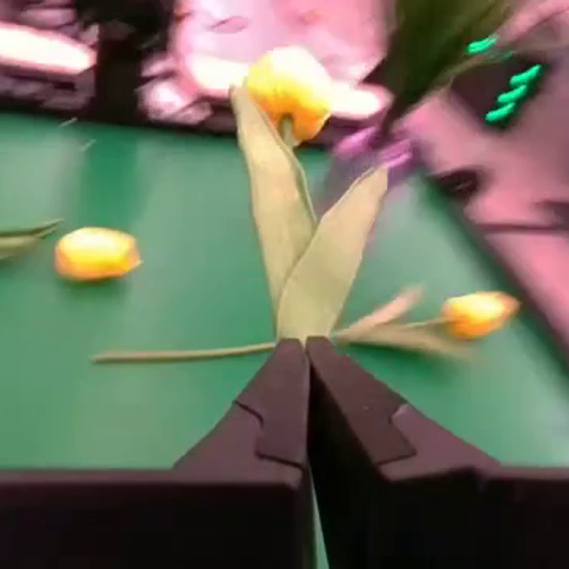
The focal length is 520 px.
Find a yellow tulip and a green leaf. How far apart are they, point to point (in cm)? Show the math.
Yellow tulip: pixel (95, 252), depth ≈ 34.4 cm
Green leaf: pixel (320, 282), depth ≈ 14.5 cm
Offset across the image ≈ 12.2 cm
Depth offset = 34.4 − 14.5 = 19.9 cm
Distance = √(offset across the image² + depth offset²) = √(12.2² + 19.9²) = 23.3 cm
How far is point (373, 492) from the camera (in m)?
0.062
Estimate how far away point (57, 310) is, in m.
0.335
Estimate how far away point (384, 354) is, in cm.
38.7
